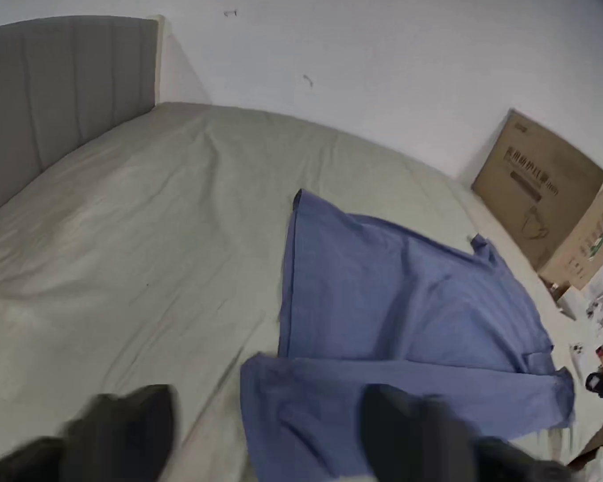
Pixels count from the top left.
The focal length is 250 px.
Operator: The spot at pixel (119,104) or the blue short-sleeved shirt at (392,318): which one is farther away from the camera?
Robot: Probably the spot at pixel (119,104).
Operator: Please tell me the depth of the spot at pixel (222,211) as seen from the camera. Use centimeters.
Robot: 34.4cm or so.
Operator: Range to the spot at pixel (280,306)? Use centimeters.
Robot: It's roughly 25.1cm from the lens.
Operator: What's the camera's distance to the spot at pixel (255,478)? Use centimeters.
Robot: Maybe 12.3cm.
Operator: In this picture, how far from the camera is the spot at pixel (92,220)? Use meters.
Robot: Depth: 0.264m.
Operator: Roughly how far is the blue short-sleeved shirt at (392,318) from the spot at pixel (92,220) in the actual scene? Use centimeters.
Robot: Around 41.3cm, point to point.
